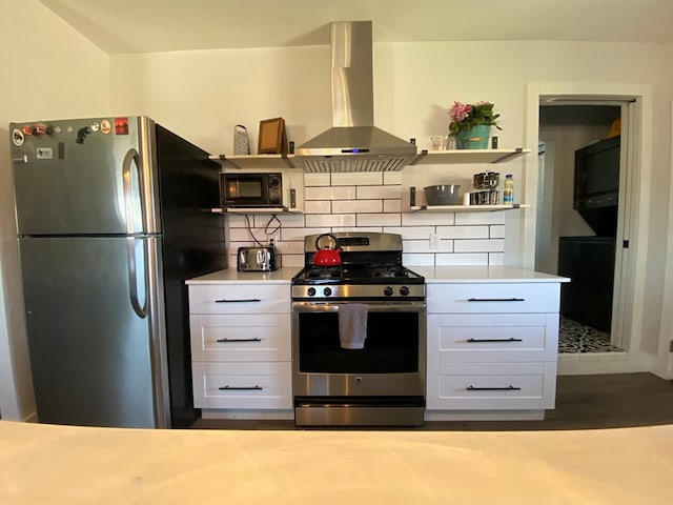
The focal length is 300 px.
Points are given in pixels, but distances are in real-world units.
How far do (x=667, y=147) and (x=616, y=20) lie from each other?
1.01m

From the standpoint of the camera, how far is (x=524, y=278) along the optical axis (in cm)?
171

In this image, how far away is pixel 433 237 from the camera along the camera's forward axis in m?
2.31

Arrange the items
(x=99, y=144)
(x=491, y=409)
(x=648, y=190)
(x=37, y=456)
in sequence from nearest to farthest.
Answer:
(x=37, y=456)
(x=99, y=144)
(x=491, y=409)
(x=648, y=190)

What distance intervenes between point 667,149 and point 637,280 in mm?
1001

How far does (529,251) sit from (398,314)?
132cm

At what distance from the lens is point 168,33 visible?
2082 millimetres

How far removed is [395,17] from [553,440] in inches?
93.2

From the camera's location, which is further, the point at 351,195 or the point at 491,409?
the point at 351,195

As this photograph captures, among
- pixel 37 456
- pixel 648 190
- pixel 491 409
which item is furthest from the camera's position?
pixel 648 190

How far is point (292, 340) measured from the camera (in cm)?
174

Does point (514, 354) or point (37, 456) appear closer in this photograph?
point (37, 456)

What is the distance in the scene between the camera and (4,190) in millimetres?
1660

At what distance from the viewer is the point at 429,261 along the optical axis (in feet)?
7.65

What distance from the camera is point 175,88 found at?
2326 mm

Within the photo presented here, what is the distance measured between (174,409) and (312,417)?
2.55ft

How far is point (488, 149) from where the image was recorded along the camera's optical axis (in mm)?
1986

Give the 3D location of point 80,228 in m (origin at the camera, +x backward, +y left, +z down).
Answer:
(-1.52, 1.31, -0.12)

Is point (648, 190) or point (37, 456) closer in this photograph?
point (37, 456)

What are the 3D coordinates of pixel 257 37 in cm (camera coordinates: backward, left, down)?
(-214, 57, -156)

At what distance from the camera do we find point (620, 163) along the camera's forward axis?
94.6 inches

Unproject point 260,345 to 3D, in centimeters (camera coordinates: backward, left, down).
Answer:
(-177, 46, 56)

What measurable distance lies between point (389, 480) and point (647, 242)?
3055 millimetres
